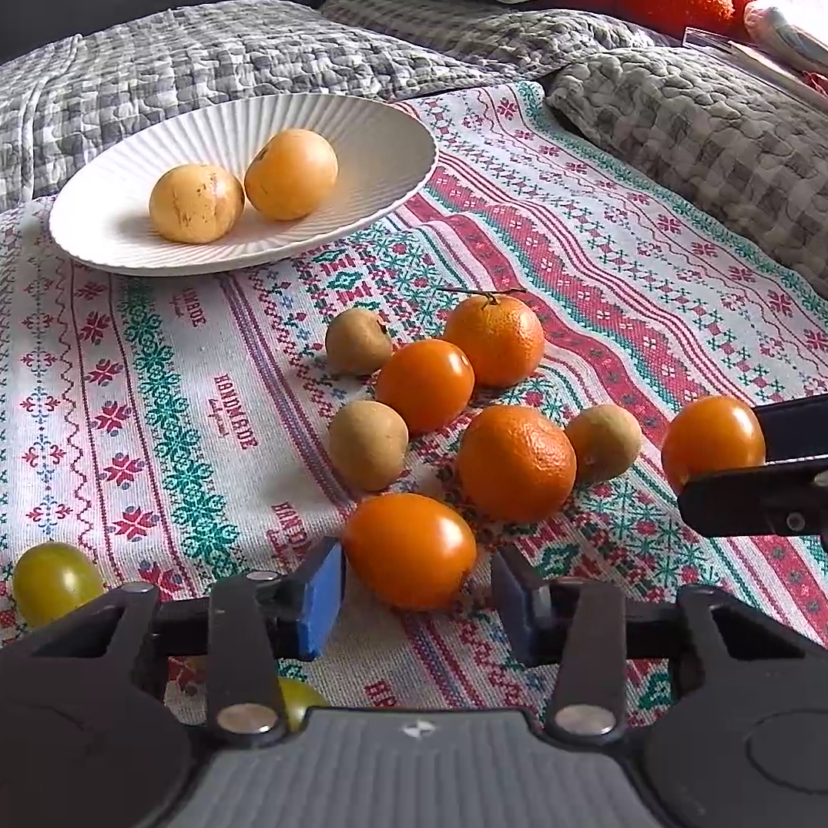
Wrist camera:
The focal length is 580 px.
the mandarin at 513,461 width, estimated - 4 cm
point-to-point distance the mandarin at 513,461–the white ribbed plate at 385,152 - 21 cm
greater camera distance (the mandarin at 513,461, the yellow fruit at 290,175) - the yellow fruit
the white ribbed plate depth (from camera) - 30 cm
